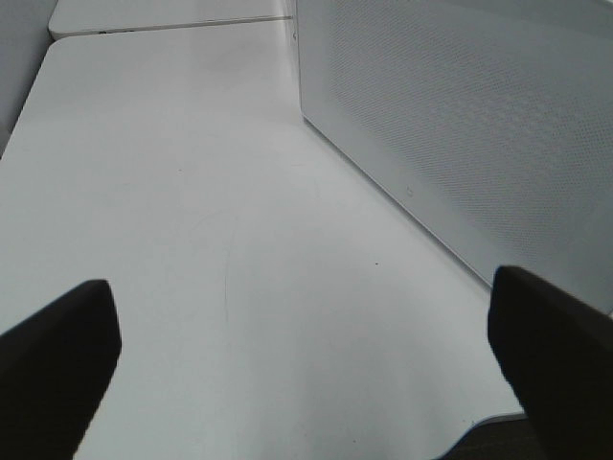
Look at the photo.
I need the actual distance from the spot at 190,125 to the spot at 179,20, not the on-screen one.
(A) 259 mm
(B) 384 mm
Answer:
(A)
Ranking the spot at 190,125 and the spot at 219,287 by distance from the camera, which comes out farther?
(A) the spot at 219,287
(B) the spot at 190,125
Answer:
(B)
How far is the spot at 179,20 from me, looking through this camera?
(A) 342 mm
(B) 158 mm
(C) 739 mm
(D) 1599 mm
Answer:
(C)
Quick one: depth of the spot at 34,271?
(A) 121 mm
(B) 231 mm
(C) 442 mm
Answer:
(C)
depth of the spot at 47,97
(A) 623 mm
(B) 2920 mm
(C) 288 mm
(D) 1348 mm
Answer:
(A)
